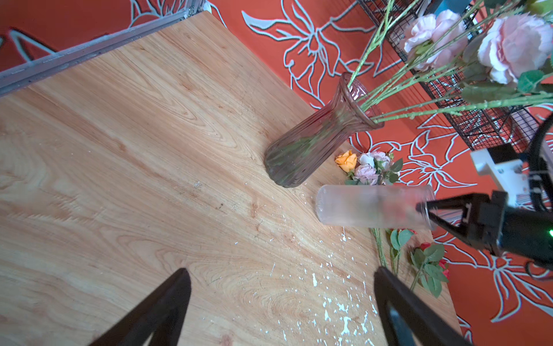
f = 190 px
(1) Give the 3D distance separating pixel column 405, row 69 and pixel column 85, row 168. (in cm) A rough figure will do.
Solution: 45
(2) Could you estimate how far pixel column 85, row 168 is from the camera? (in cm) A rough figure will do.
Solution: 23
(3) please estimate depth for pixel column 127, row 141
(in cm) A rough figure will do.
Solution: 27
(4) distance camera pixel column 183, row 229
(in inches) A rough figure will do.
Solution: 10
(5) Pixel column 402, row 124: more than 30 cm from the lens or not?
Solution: yes
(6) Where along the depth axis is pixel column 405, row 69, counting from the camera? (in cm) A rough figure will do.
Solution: 29
